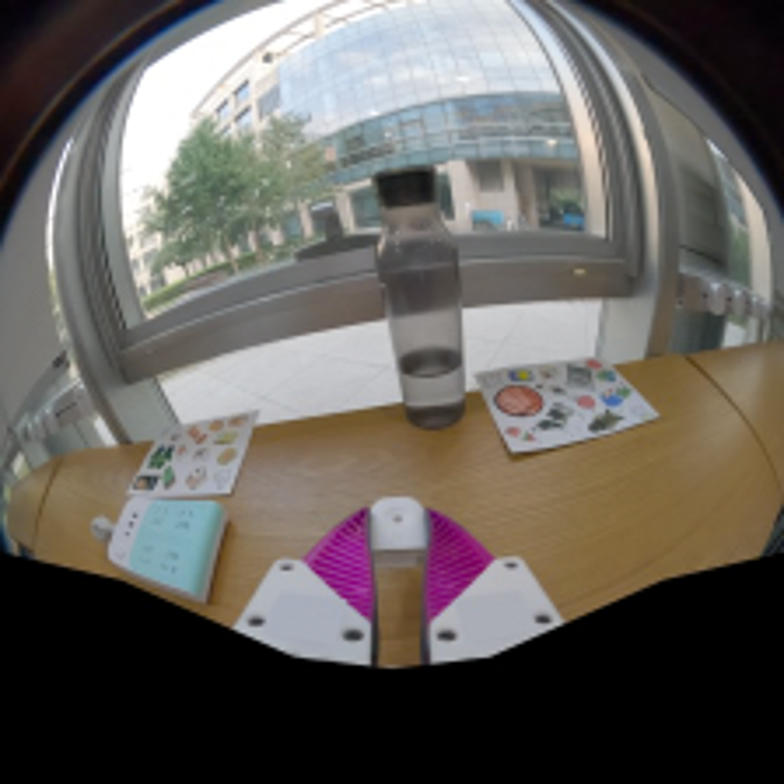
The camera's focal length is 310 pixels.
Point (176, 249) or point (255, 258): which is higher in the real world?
Point (176, 249).

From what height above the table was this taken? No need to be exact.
217 millimetres.

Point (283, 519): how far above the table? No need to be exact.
0 millimetres.

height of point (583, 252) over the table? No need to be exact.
148 millimetres.

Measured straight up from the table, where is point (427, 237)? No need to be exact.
191 millimetres.

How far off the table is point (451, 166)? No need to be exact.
275 millimetres.

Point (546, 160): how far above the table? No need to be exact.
293 millimetres.

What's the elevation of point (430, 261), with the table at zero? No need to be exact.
171 millimetres.

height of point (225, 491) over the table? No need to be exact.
0 millimetres.

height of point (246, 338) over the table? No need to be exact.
95 millimetres.

